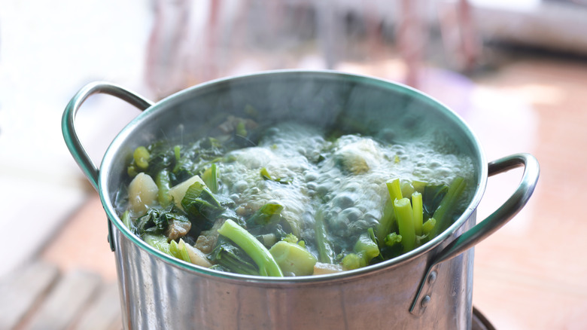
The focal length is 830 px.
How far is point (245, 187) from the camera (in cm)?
60.6
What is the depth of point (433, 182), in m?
0.605
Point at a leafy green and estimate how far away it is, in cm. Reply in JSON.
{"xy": [251, 248], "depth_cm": 53.0}
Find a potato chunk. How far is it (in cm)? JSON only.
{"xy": [142, 193], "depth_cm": 59.9}
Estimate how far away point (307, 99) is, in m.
0.683
